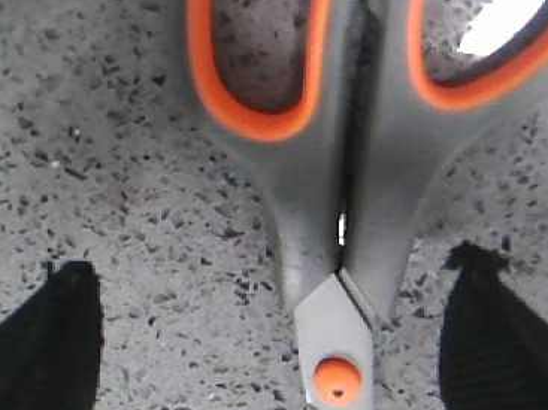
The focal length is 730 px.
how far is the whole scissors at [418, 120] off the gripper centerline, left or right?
It comes to 1.0 inches to the right.

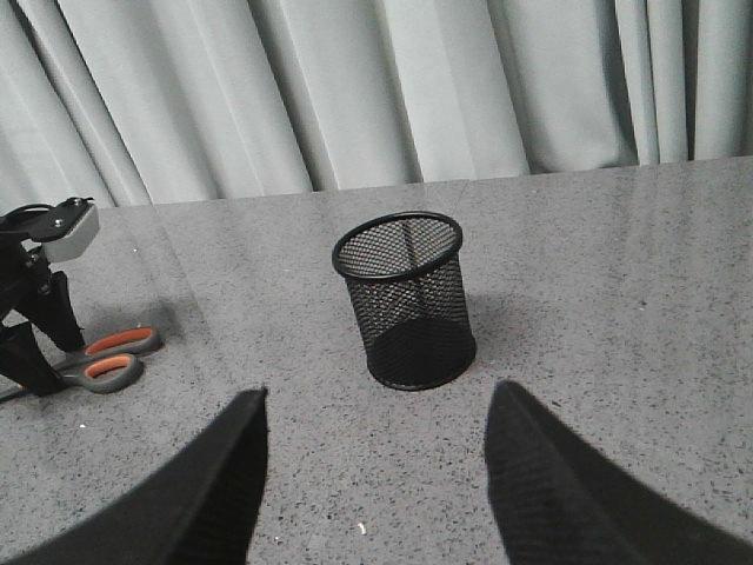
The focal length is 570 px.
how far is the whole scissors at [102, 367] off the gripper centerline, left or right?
It comes to 9.1 inches to the left.

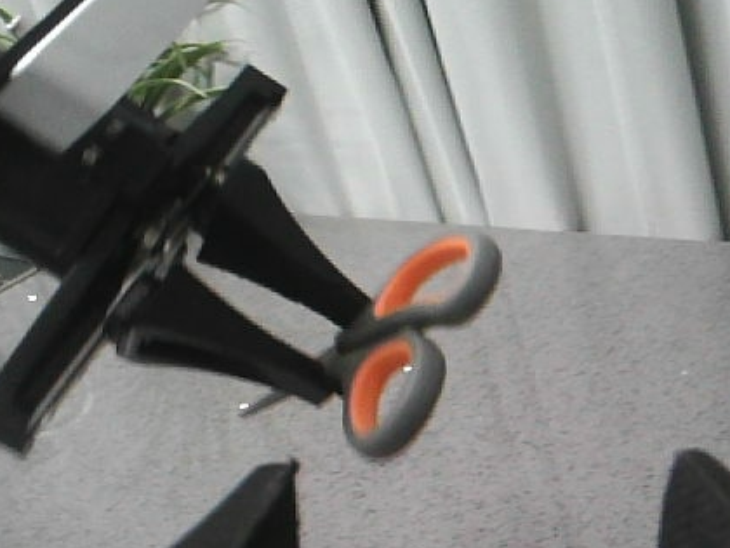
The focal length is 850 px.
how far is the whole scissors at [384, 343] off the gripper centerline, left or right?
It comes to 1.4 inches to the left.

